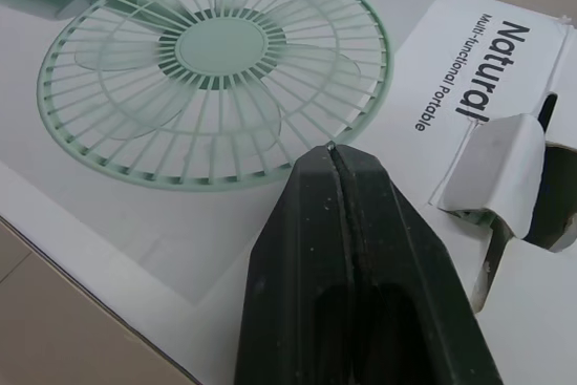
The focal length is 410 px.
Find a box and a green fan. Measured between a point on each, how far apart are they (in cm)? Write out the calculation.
Box: pixel (169, 52), depth ≈ 13.8 cm
Green fan: pixel (207, 73), depth ≈ 13.1 cm
Difference across the image ≈ 1.7 cm
Depth difference = 13.8 − 13.1 = 0.7 cm
Total distance = √(difference across the image² + depth difference²) = √(1.7² + 0.7²) = 1.8 cm
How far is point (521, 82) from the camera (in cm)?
12.6
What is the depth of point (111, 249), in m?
0.092
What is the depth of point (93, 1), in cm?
15.5
